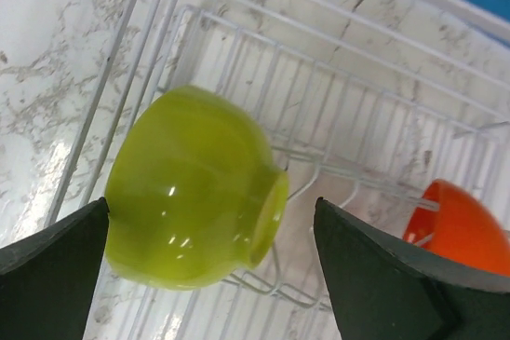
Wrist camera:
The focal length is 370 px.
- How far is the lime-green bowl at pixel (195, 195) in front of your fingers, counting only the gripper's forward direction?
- 0.6 centimeters
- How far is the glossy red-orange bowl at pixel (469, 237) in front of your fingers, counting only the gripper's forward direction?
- 0.7 centimeters
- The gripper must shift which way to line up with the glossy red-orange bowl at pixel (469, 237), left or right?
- right
